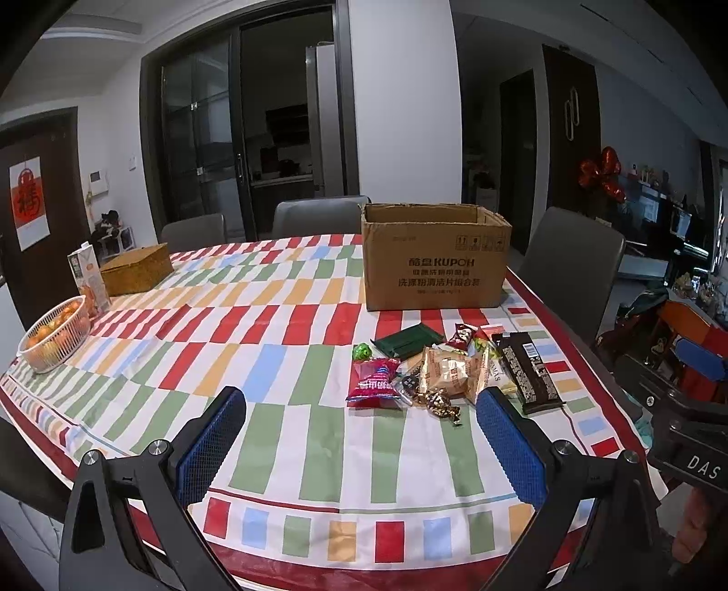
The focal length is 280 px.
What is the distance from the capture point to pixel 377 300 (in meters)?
0.440

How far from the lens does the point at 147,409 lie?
10.63 inches

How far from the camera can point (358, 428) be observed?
0.263 meters

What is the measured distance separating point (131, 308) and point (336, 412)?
0.602m

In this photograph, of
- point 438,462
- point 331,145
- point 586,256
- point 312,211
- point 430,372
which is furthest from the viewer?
point 331,145

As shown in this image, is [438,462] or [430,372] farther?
[430,372]

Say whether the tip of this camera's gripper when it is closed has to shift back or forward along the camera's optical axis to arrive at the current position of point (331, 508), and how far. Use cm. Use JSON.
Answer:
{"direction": "forward", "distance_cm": 5.5}

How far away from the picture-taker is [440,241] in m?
0.381

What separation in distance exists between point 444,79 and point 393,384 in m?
1.593

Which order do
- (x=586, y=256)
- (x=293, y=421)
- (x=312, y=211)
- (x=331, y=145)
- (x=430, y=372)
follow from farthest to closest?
(x=331, y=145)
(x=312, y=211)
(x=586, y=256)
(x=430, y=372)
(x=293, y=421)

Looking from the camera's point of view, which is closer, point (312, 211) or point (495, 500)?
point (495, 500)

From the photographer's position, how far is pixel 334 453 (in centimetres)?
23.8

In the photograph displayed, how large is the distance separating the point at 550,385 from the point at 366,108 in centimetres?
151.2

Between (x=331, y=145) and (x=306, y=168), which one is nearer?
(x=331, y=145)

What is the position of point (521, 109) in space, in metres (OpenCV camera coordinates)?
(1.753, -2.181, 2.093)

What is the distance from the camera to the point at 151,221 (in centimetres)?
157.8

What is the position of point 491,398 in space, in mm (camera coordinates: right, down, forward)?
(50, 34, 94)

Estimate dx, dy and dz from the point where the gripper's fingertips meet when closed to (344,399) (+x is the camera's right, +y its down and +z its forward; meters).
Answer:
(-0.018, 0.065, 0.167)

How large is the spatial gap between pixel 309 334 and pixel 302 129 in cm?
356.6

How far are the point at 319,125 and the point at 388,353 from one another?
5.530 ft

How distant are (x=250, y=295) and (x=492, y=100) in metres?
3.947

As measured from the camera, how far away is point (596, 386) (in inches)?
10.25

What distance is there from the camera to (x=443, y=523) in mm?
166

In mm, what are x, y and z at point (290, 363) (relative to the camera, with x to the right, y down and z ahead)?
(-91, 71, 352)

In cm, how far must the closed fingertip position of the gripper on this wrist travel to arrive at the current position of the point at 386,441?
15.1

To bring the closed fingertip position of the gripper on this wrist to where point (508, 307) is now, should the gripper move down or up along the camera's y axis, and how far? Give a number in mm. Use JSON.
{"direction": "up", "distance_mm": 38}

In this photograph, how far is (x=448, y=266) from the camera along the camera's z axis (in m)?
0.401
